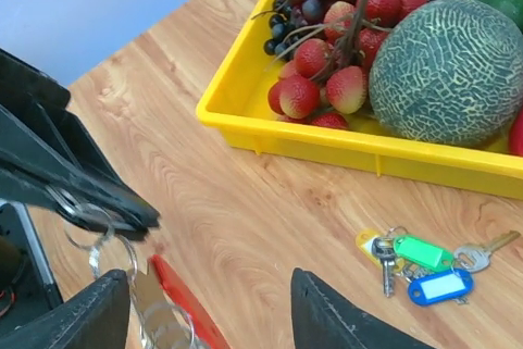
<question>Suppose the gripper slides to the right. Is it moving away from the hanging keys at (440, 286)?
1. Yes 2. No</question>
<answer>2.</answer>
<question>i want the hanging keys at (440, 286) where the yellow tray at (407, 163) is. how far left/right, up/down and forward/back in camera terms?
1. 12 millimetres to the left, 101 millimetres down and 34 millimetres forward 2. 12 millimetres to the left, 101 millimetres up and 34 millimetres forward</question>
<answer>2.</answer>
